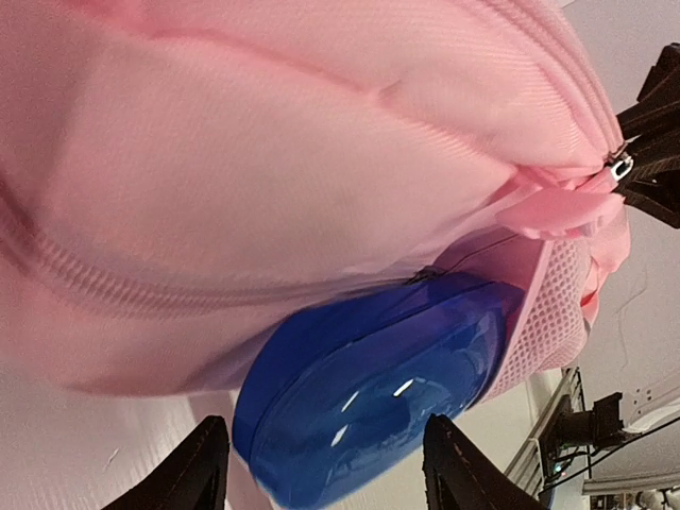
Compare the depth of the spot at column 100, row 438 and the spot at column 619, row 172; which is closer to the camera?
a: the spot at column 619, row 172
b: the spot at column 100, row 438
a

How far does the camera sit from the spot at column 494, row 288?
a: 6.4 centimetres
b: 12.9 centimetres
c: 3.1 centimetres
b

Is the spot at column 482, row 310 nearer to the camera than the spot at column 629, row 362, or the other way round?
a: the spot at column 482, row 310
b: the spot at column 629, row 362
a

